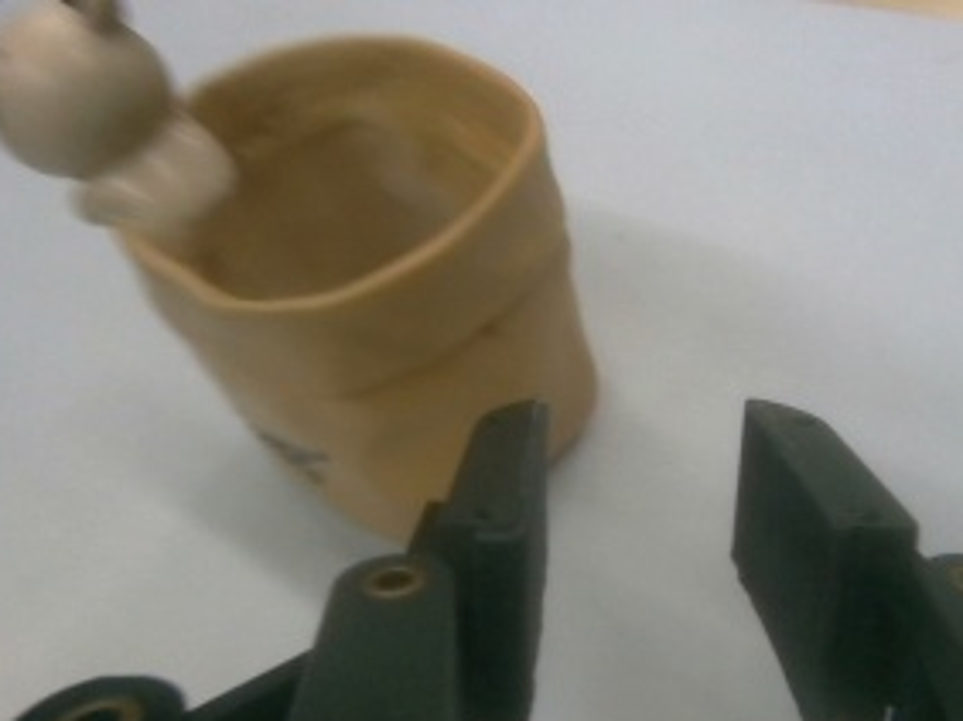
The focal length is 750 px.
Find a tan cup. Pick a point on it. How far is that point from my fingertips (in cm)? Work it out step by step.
Where the fingertips would meet: at (634, 453), depth ≈ 11.2 cm
Tan cup: at (363, 295), depth ≈ 10.1 cm
Ahead = object depth - fingertip depth = 10.1 - 11.2 = -1.1 cm
Right of the fingertips ≈ -3.8 cm
Down from the fingertips ≈ -2.2 cm
Straight-line distance = sqrt(ahead^2 + right^2 + down^2) = sqrt((-1.1)^2 + (-3.8)^2 + (-2.2)^2) = 4.5 cm
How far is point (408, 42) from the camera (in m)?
0.138
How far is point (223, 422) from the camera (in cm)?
19.3
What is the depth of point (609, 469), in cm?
16.7
